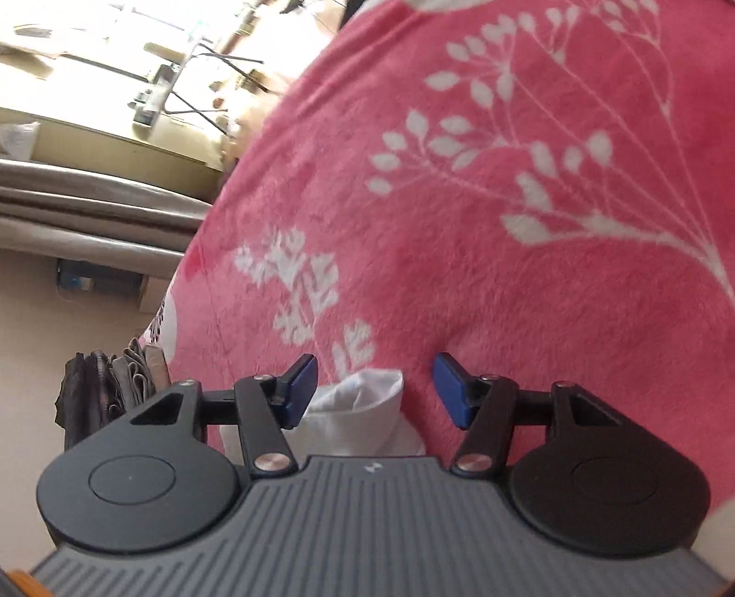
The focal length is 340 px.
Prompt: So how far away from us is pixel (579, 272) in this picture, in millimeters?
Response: About 108mm

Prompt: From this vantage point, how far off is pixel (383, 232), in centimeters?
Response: About 16.8cm

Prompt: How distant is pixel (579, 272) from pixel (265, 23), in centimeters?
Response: About 275.3cm

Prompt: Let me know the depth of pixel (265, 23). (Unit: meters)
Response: About 1.871m

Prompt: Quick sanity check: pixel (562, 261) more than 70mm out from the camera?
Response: Yes

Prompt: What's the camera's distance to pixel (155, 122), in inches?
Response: About 52.1in

